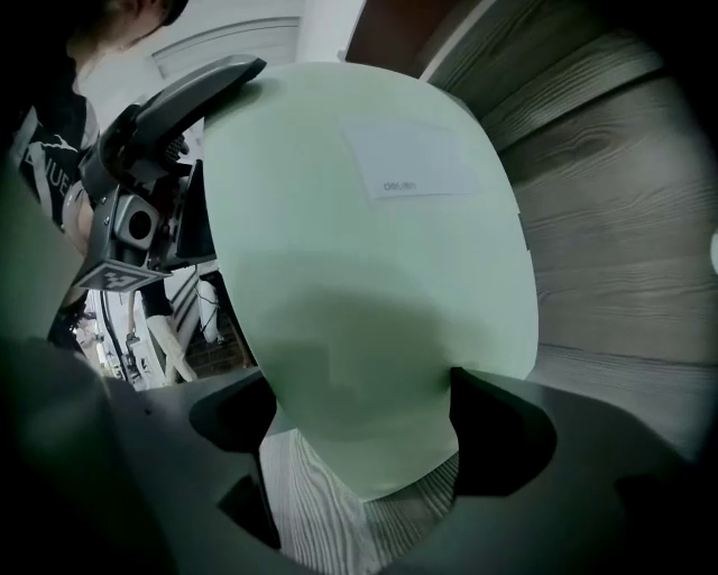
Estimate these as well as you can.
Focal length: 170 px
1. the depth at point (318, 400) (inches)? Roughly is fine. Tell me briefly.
The depth of point (318, 400) is 3in.
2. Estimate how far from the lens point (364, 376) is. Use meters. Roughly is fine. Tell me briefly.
The distance between the lens and point (364, 376) is 0.07m.
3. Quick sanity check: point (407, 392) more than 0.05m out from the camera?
Yes
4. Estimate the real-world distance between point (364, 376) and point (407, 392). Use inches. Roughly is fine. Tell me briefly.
The Euclidean distance from point (364, 376) to point (407, 392) measures 1in.
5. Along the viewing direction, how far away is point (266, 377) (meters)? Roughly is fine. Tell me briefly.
The distance between the lens and point (266, 377) is 0.06m.
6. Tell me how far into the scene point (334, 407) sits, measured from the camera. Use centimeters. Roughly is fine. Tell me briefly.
Relative to the camera, point (334, 407) sits at a depth of 7cm.
